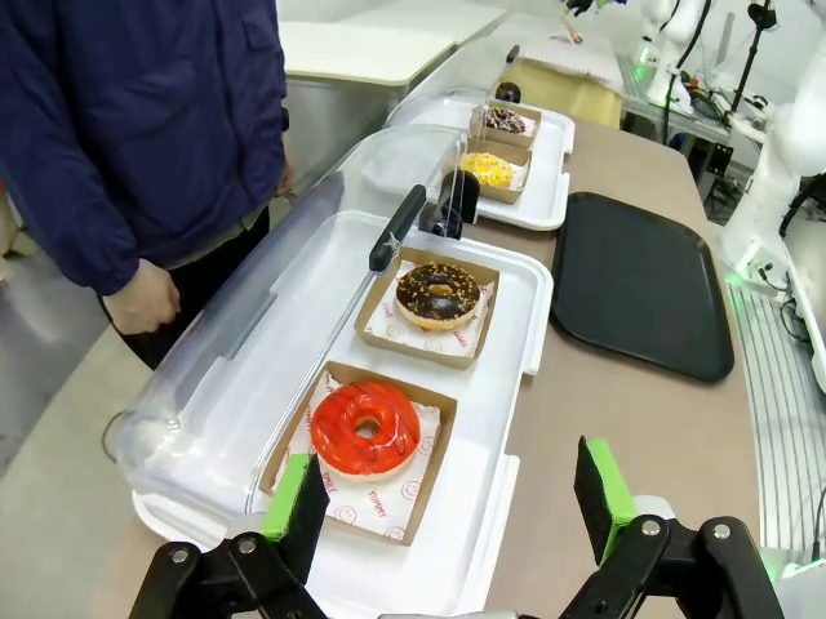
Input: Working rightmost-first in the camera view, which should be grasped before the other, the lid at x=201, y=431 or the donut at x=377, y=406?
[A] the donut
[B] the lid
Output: A
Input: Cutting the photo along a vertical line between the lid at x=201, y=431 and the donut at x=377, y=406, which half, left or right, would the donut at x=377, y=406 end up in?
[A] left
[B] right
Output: B
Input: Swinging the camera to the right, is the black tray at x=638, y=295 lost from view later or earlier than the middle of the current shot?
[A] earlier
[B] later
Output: B
